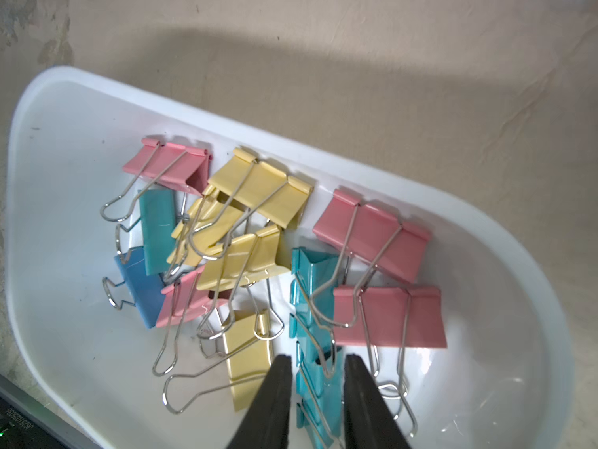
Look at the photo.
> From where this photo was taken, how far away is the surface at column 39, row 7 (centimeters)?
That's 22.8 cm.
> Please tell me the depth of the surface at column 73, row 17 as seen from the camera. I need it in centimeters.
Roughly 21.4 cm.
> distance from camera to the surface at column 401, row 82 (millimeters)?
I'd say 126 mm.
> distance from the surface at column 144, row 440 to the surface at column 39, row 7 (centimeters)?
Best guess: 31.0 cm.
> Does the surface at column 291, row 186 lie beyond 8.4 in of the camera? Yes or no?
No
